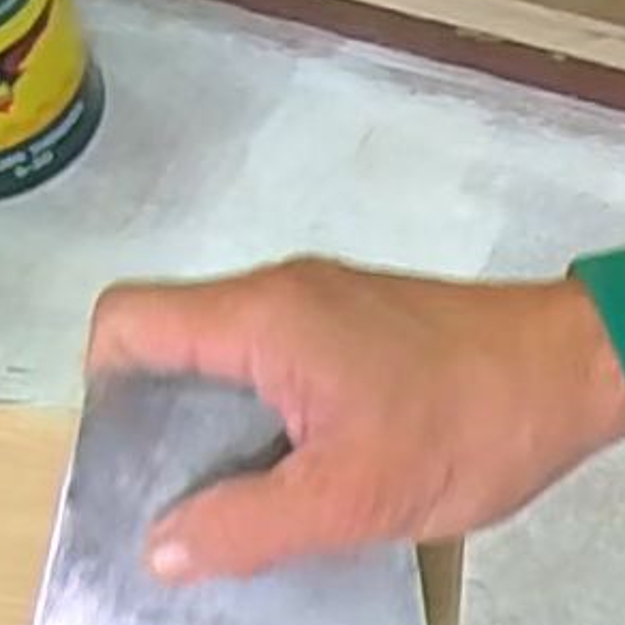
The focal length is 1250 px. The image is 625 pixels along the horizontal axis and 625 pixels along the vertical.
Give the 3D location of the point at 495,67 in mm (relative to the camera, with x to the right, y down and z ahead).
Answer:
(127, -169, 874)

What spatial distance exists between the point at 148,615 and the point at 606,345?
0.13m

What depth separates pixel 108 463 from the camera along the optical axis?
0.31 meters

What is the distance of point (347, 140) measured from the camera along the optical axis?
33.45 inches

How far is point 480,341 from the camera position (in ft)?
0.93

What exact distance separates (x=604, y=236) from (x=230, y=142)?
0.27 meters

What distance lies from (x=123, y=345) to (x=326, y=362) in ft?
0.17

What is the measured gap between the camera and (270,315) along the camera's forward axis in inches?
11.25

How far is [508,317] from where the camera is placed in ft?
0.94

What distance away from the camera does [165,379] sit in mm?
307

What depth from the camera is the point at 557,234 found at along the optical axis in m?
0.77

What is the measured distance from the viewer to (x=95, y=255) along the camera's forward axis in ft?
2.59

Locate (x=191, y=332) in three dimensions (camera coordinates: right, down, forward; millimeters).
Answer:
(-28, 5, 292)

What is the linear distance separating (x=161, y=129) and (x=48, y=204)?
96 mm

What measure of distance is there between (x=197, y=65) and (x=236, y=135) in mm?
79

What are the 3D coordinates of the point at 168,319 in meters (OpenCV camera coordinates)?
(-0.034, 0.002, 0.295)

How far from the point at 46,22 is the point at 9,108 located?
0.198 feet

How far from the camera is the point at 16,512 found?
36.3 cm
